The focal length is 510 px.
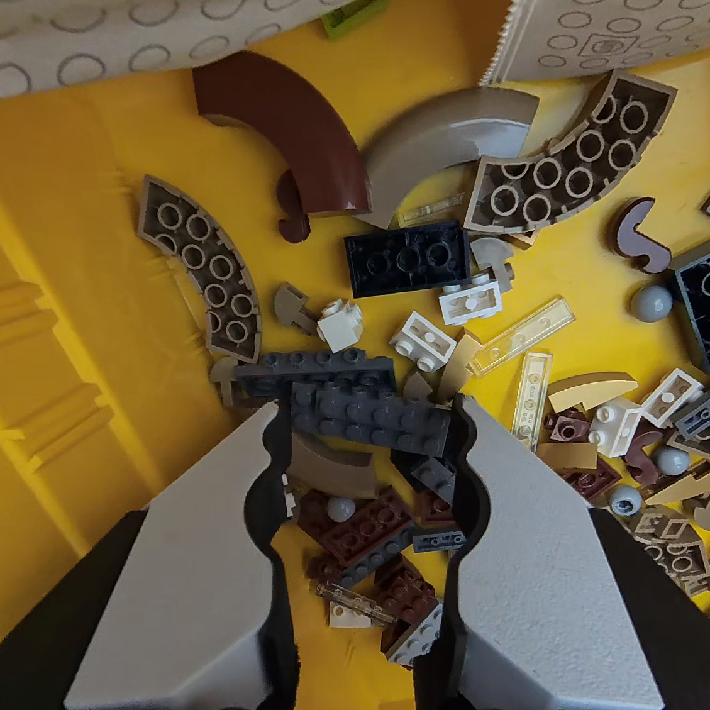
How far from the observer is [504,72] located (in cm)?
13.2

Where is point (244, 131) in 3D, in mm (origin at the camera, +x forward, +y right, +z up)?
(149, -28, 56)

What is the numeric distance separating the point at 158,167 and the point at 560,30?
104 millimetres

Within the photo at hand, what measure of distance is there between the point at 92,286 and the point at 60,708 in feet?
0.317

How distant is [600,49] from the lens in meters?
0.114

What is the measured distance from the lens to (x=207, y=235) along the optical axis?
0.483 feet

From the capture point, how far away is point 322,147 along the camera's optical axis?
0.134m

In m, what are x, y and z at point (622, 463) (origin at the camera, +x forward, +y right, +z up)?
(0.159, 0.088, -0.037)

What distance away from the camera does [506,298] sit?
0.151 metres

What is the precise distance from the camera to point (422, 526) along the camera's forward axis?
172mm

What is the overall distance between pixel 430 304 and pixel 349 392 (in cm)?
3.5

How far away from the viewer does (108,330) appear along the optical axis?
0.422 ft

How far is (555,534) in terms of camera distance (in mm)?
81

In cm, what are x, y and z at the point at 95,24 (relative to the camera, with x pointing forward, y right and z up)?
(6.7, -2.9, 3.6)

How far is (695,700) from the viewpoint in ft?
0.176
